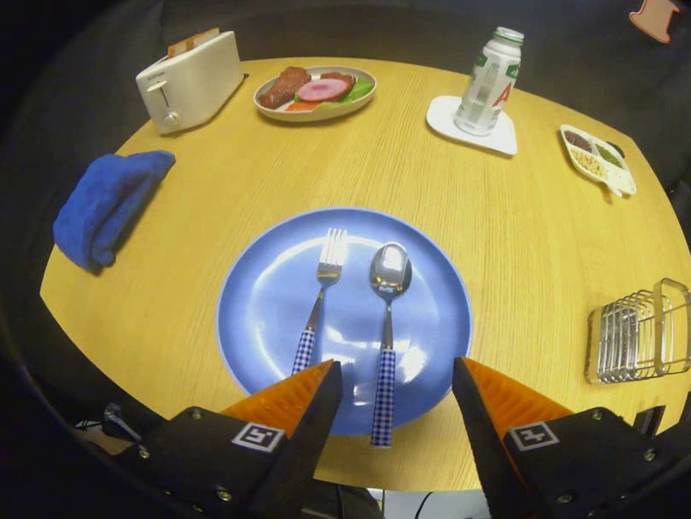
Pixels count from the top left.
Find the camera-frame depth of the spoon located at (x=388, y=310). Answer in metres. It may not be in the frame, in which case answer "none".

0.218 meters

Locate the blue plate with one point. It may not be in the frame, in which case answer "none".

(x=259, y=310)

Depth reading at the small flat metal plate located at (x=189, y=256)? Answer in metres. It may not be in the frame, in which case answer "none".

none

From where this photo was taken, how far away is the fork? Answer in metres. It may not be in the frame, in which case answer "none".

0.225 meters

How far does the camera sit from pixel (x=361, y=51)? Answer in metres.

0.493 meters

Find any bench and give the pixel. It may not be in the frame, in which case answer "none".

none

